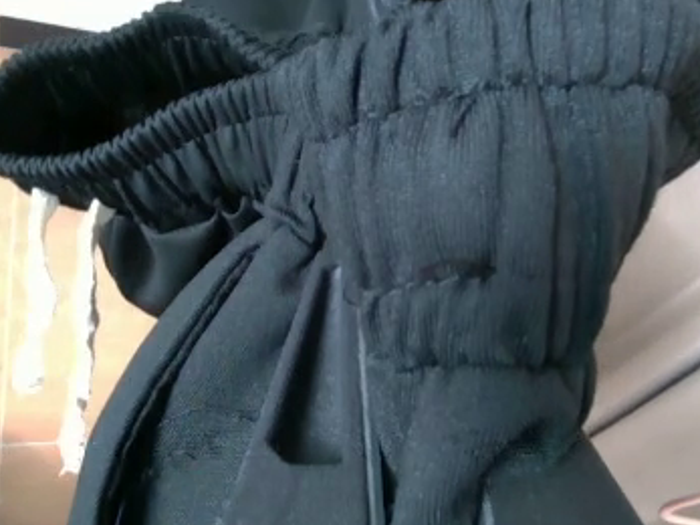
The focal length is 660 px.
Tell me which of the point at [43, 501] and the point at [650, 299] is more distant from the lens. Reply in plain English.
The point at [43, 501] is further away.
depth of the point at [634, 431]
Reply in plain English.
Close to 34.7 inches.
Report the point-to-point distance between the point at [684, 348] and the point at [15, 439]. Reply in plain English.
About 40.8 inches.
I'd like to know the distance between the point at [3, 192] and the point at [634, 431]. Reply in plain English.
Just about 49.6 inches.
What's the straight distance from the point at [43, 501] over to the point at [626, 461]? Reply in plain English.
Looks like 35.8 inches.
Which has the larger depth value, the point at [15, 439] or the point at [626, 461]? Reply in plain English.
The point at [15, 439] is more distant.
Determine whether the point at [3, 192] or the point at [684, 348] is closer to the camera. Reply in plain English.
That's the point at [684, 348].
